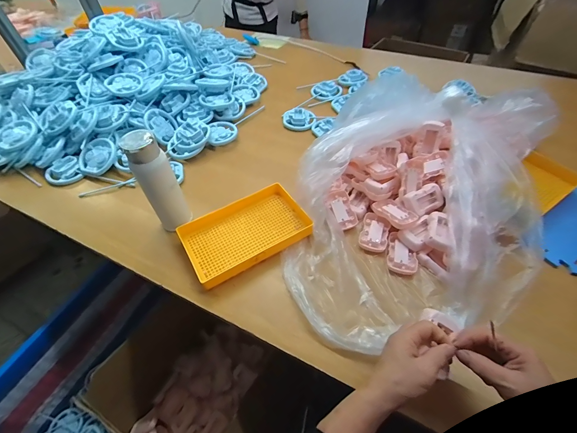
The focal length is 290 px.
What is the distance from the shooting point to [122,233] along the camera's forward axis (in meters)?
0.637

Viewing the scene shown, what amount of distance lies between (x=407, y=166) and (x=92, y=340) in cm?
118.1

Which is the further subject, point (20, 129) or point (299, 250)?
point (20, 129)

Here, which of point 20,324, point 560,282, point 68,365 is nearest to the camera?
point 560,282

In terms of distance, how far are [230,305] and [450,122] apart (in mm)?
642

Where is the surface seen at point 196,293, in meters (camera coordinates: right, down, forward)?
(-0.171, 0.144, 0.535)

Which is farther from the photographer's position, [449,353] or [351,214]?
[351,214]

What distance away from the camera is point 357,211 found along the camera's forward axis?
63.3 cm

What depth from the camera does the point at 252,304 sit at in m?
0.507

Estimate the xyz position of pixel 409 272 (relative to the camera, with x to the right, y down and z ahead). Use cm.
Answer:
(23.0, 10.7, 54.7)

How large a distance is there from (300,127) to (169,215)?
48.0 cm

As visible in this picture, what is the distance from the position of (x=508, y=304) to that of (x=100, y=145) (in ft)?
3.217

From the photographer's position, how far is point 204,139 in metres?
0.795

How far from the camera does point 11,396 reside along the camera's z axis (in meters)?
0.815

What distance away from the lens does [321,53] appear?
4.260ft

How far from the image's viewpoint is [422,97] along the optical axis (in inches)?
27.39

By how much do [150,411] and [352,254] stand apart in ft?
2.411

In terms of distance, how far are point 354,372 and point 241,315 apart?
0.204 meters

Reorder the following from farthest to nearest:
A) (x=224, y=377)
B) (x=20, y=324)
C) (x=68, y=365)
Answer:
1. (x=20, y=324)
2. (x=68, y=365)
3. (x=224, y=377)

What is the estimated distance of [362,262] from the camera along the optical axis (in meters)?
0.559

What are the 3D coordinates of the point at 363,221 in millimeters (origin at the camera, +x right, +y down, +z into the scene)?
(164, 12, 628)

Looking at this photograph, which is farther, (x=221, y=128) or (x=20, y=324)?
(x=20, y=324)

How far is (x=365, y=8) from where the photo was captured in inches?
81.10
